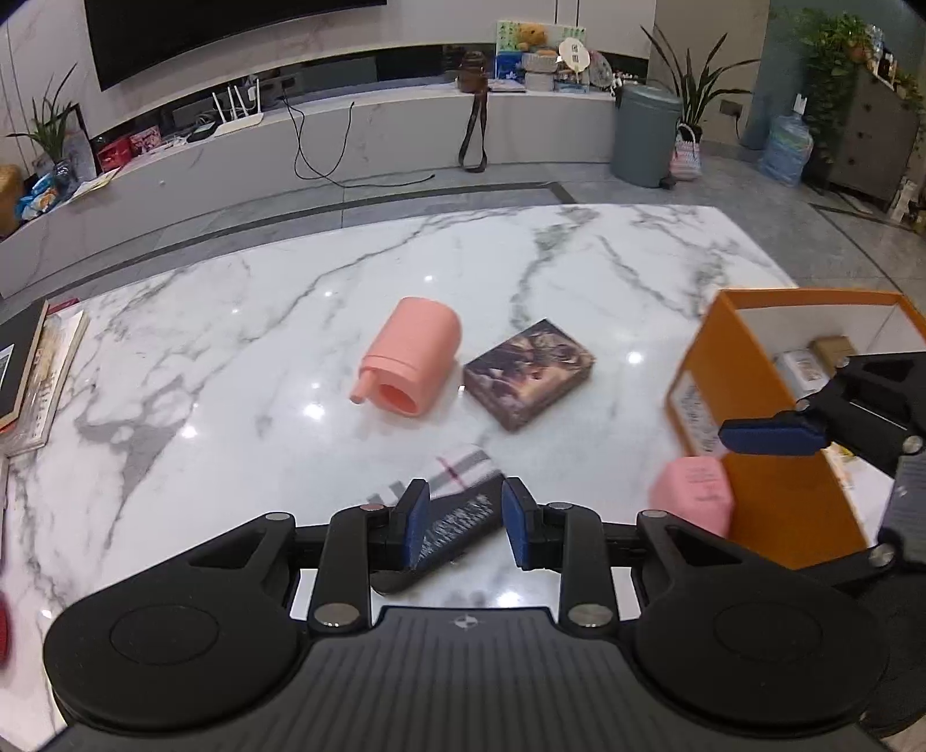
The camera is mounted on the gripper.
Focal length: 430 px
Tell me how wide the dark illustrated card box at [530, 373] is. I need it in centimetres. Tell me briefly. 6.1 centimeters or so.
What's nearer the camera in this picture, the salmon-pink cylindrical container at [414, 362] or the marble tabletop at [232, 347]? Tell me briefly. Should be the salmon-pink cylindrical container.
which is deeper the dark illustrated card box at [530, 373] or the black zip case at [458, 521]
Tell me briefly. The more distant is the dark illustrated card box.
